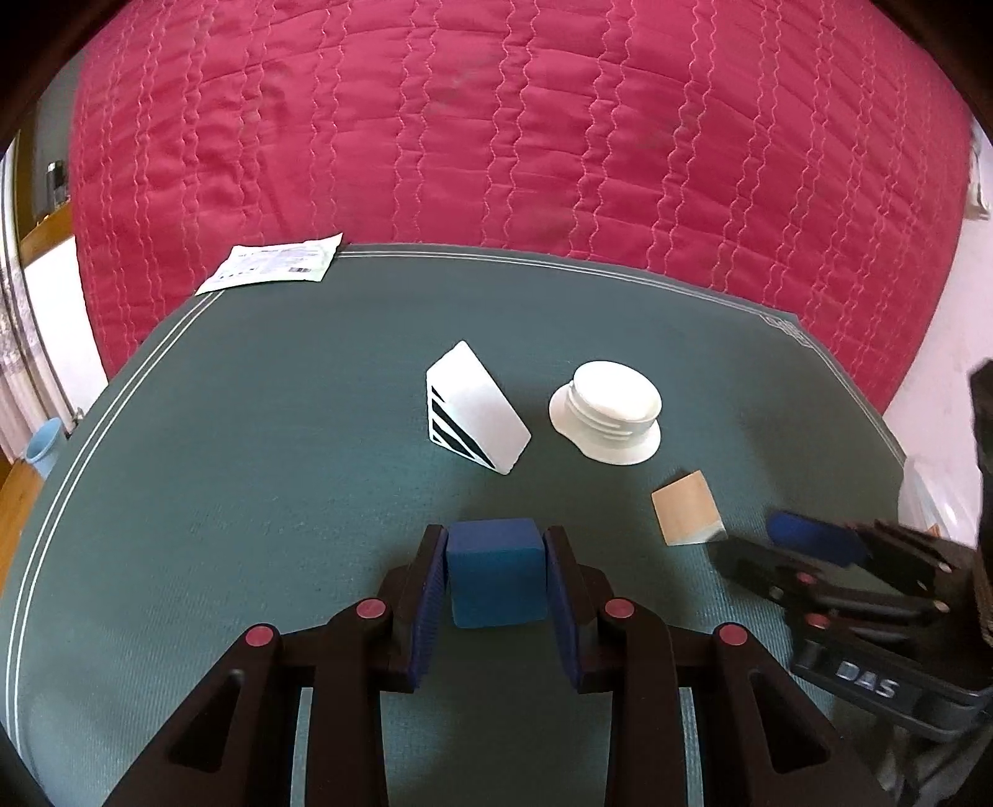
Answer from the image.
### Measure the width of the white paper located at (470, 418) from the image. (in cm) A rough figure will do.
That'd be about 4 cm.

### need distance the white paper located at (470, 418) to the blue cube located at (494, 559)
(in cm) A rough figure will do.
7 cm

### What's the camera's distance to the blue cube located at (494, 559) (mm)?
Somewhere near 109 mm.

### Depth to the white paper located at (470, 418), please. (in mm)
Approximately 167 mm.

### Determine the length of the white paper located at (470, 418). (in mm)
60 mm, roughly.

